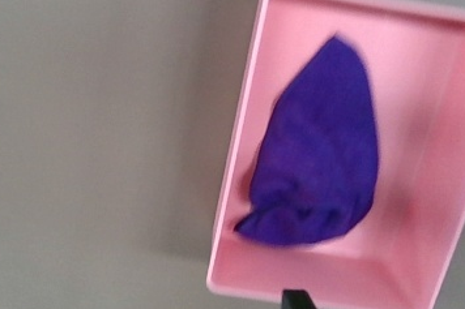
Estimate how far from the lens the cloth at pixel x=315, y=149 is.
56.1 centimeters
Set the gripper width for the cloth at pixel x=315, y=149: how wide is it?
13.1 centimeters
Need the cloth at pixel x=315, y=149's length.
23.8 centimeters
